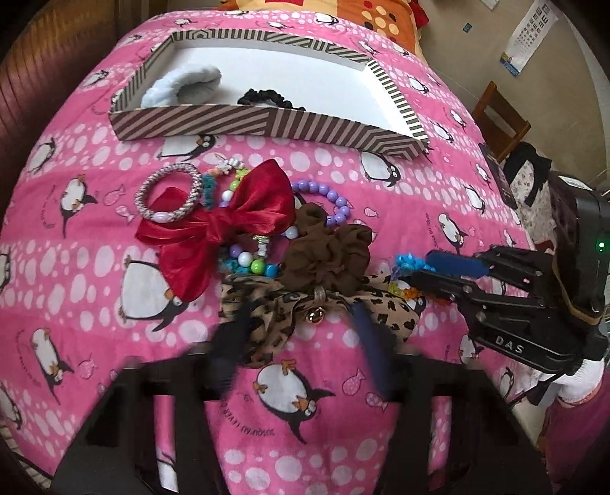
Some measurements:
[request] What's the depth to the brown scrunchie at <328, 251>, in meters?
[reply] 0.129 m
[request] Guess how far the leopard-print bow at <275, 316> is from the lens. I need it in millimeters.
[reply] 117 mm
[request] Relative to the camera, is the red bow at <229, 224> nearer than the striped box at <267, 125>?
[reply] Yes
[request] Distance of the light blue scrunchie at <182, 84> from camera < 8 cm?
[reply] No
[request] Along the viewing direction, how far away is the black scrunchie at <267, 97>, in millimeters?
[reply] 207 mm
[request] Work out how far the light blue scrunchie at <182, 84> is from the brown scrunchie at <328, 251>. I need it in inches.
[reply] 7.5 in
